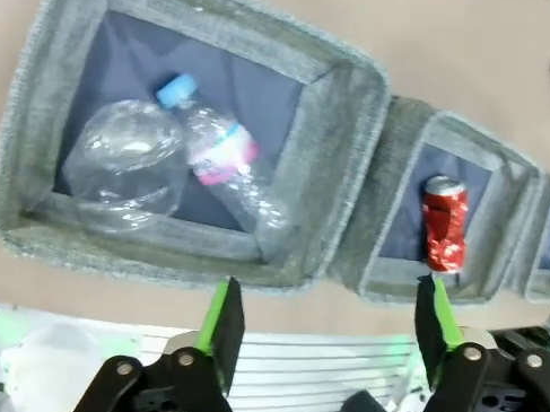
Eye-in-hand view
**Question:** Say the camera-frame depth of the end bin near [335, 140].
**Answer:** 15.1 inches.

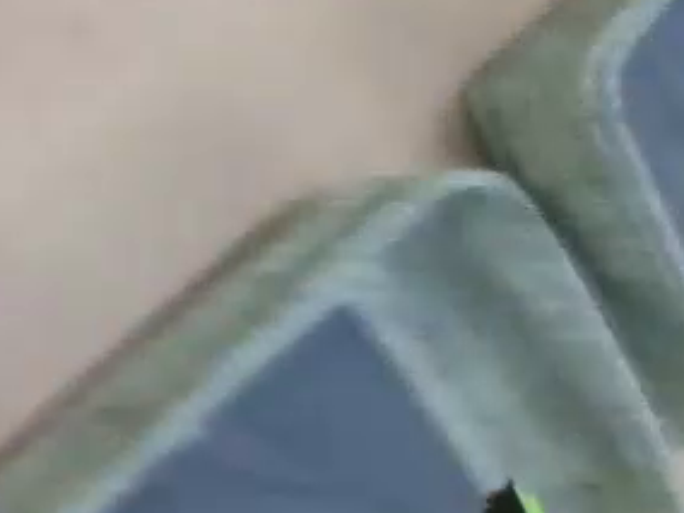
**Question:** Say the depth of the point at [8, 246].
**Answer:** 11.8 inches.

